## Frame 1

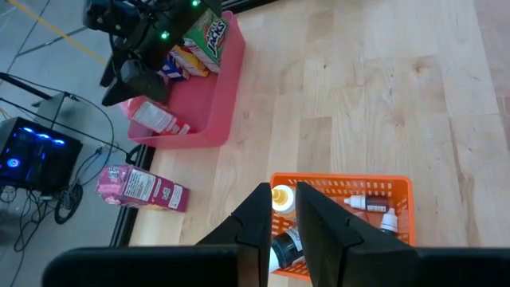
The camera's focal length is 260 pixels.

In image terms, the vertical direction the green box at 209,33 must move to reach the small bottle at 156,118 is down.
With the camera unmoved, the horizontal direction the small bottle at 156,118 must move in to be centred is right.
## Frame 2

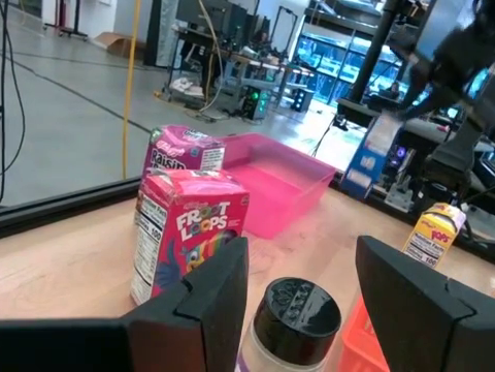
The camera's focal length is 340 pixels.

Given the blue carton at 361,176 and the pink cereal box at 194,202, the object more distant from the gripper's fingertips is the blue carton.
